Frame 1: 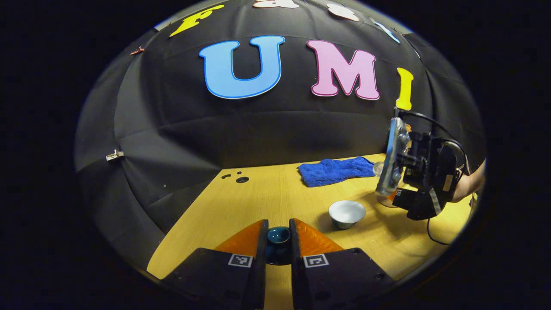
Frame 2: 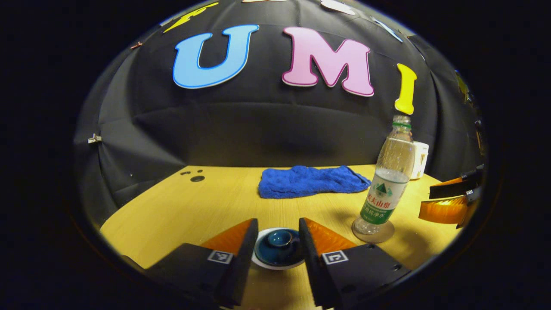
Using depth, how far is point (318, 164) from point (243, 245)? I get 0.514m.
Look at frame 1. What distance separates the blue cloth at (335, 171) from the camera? Somewhere near 0.519m.
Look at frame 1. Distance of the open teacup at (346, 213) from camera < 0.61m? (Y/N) Y.
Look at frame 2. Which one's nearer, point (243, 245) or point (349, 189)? Point (243, 245), I think.
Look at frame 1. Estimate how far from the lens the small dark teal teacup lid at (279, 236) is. Depth: 0.116m.
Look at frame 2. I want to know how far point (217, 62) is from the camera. About 0.315m from the camera.
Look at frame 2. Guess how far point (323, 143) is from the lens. Around 0.506m.
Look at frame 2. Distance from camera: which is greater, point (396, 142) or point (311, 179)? Point (311, 179), I'd say.
